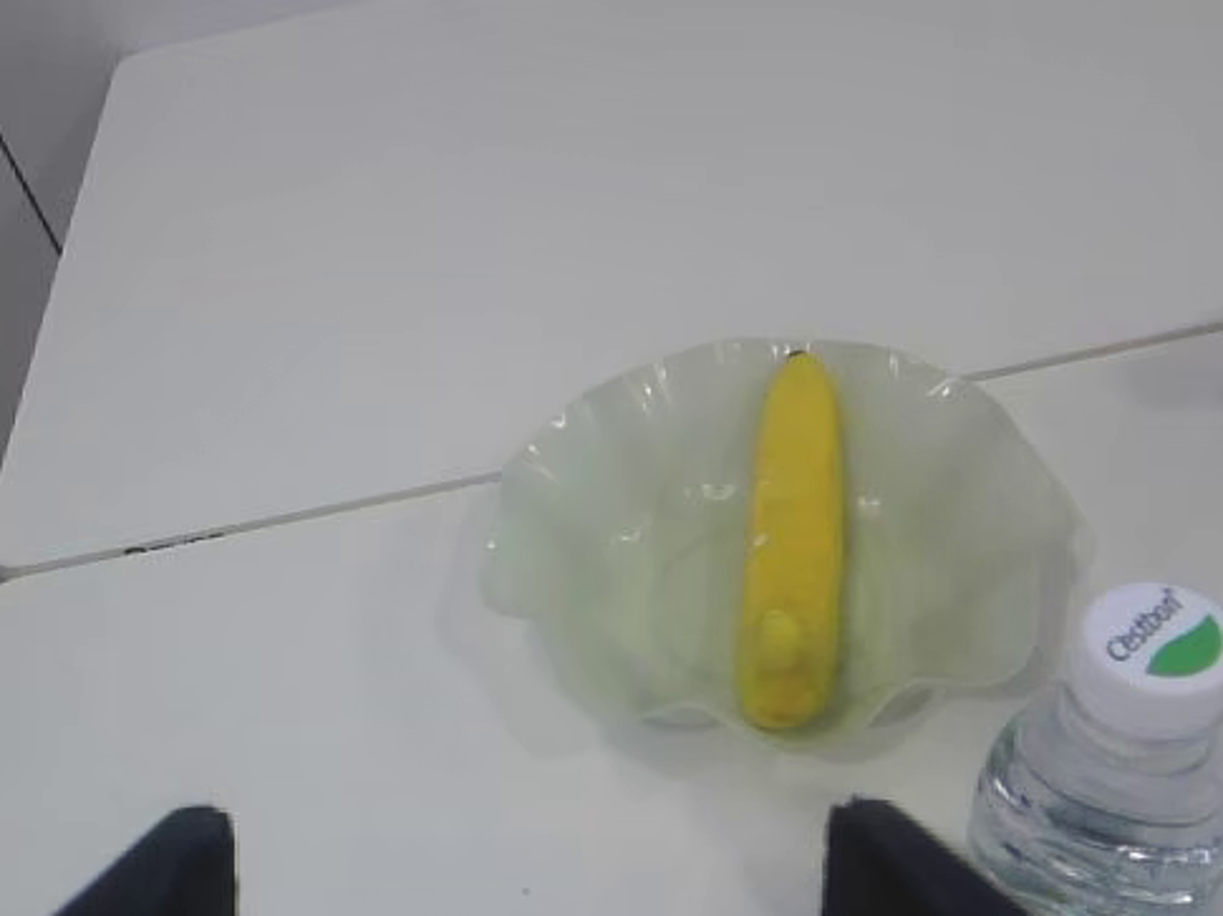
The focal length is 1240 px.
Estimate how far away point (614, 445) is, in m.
0.537
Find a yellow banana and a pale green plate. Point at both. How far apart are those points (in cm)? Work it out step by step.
Yellow banana: pixel (795, 516), depth ≈ 48.5 cm
Pale green plate: pixel (621, 516), depth ≈ 54.0 cm
Difference across the image ≈ 6.3 cm
Depth difference = 54.0 − 48.5 = 5.5 cm
Straight-line distance = √(difference across the image² + depth difference²) = √(6.3² + 5.5²) = 8.4 cm
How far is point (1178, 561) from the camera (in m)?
0.489
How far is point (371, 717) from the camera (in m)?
0.512
